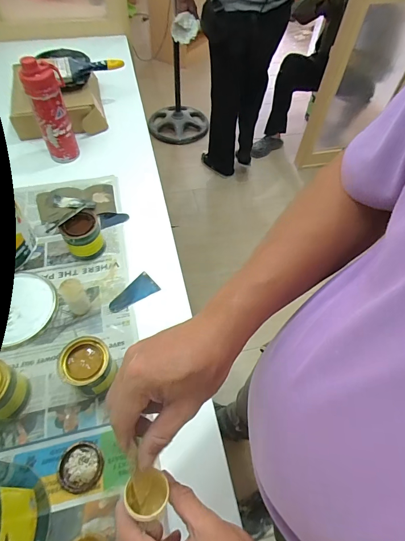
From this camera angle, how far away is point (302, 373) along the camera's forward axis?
255 millimetres

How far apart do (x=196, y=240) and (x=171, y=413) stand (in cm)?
137.1

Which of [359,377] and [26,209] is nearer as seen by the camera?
[359,377]

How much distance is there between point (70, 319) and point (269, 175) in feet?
5.158

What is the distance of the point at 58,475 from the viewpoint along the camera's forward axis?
0.449m

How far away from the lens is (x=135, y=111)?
3.115 feet

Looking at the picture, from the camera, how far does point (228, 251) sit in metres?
1.652

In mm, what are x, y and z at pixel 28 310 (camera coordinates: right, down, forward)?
(-306, 69, 568)

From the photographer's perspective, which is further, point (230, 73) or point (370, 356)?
point (230, 73)

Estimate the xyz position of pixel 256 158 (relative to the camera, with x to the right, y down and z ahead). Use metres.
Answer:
(0.317, -0.658, 1.906)

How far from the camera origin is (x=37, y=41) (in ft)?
3.333

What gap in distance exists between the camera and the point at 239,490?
1042 millimetres

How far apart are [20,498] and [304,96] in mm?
2283

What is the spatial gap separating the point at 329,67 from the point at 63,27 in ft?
4.048

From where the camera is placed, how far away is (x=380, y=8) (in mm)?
1328

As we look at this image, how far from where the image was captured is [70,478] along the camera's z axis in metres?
0.446

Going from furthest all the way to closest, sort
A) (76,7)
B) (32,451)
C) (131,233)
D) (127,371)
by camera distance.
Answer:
(76,7) > (131,233) > (32,451) > (127,371)

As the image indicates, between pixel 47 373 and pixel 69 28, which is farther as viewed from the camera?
pixel 69 28

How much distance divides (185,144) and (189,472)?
1.857 m

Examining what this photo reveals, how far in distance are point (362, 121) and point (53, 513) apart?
222.8cm

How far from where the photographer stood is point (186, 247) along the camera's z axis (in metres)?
1.586

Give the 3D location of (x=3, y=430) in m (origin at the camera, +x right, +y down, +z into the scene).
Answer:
(-0.293, 0.235, 0.475)

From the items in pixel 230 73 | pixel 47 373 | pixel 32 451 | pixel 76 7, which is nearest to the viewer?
pixel 32 451
